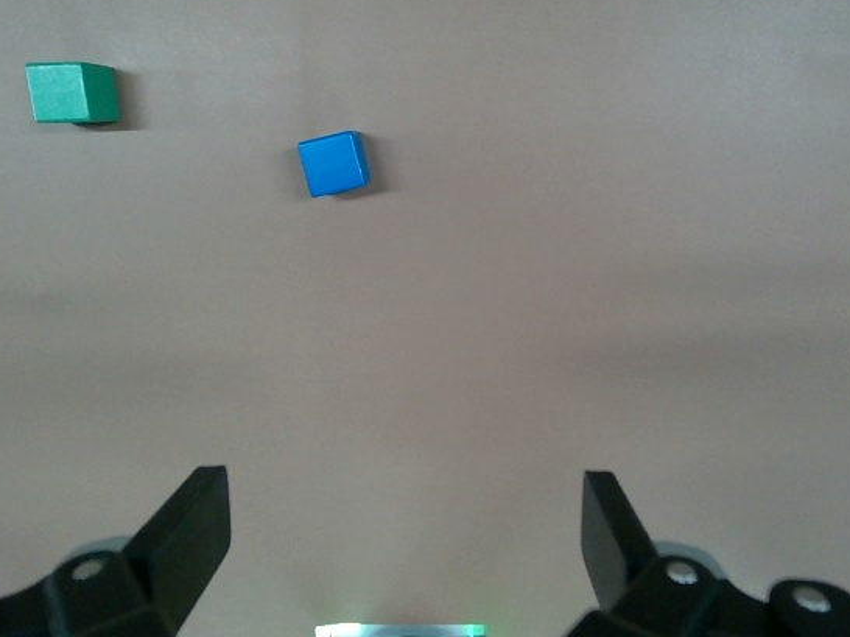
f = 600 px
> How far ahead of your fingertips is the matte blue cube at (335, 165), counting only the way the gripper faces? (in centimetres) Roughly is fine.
38 centimetres
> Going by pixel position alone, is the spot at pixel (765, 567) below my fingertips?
yes
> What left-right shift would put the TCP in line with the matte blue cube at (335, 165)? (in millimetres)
88 millimetres to the left
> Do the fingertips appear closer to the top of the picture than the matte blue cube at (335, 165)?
no
